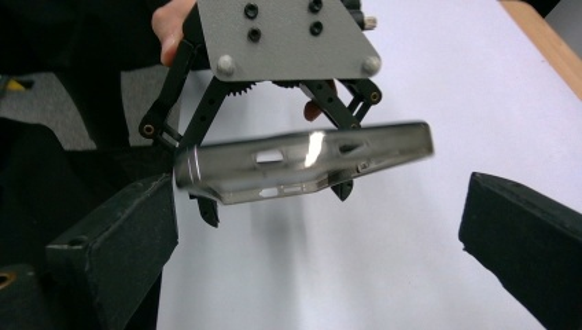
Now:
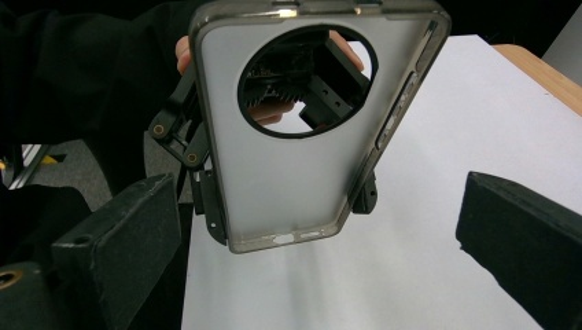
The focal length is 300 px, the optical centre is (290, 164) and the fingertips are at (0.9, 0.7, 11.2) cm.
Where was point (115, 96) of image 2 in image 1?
[86, 28]
